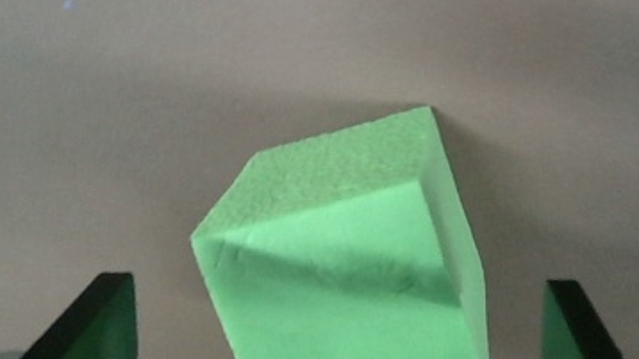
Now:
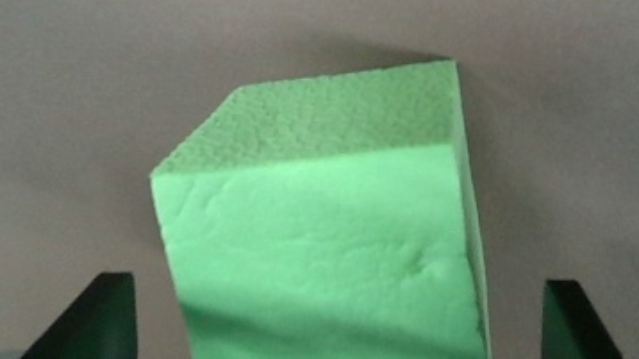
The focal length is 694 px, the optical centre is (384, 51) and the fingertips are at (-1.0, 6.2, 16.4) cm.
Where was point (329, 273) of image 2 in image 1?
[340, 298]
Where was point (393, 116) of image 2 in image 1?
[375, 163]
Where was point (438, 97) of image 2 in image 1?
[411, 141]
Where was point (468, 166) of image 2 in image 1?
[454, 193]
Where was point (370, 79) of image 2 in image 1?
[360, 132]
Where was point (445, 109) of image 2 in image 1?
[415, 151]
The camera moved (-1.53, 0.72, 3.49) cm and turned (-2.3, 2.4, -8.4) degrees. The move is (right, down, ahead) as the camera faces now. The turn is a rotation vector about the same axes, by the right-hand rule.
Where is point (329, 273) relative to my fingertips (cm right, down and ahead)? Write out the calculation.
Match in image 1: (340, 298)
Lens distortion: small
With the camera's turn undone = (340, 298) rotated by (2.3, -2.4, 8.4) degrees = (278, 257)
Parallax in x = 278 - 329 = -51 px
Pixels from centre = 278 - 384 = -106 px
Depth = (focal length * move right - pixels from centre * move ahead) / parallax = (694 * (-1.53) - (-106) * 3.49) / (-51) = (-1061.82 - (-369.94)) / (-51) = -691.88 / (-51) = 13.6 cm
Right of the camera = (x - centre x) * depth / focal length = (329 - 384) * 13.6 / 694 = -1.1 cm
Down from the camera = (y - centre y) * depth / focal length = (273 - 51) * 13.6 / 694 = 4.4 cm
Offset = (right, down, depth) - fingertips = (-1.1, 4.4, 13.6) - (-1.0, 6.2, 16.4) = (-0.1, -1.8, -2.8) cm
Between the fingers? no
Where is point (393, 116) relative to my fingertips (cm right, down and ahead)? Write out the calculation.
Match in image 1: (375, 163)
Lens distortion: small
With the camera's turn undone = (375, 163) rotated by (2.3, -2.4, 8.4) degrees = (332, 130)
Parallax in x = 332 - 393 = -61 px
Pixels from centre = 332 - 384 = -52 px
Depth = (focal length * move right - pixels from centre * move ahead) / parallax = (694 * (-1.53) - (-52) * 3.49) / (-61) = (-1061.82 - (-181.48)) / (-61) = -880.34 / (-61) = 14.4 cm
Right of the camera = (x - centre x) * depth / focal length = (393 - 384) * 14.4 / 694 = 0.2 cm
Down from the camera = (y - centre y) * depth / focal length = (116 - 51) * 14.4 / 694 = 1.3 cm
Offset = (right, down, depth) - fingertips = (0.2, 1.3, 14.4) - (-1.0, 6.2, 16.4) = (1.2, -4.9, -2.0) cm
Between the fingers? no
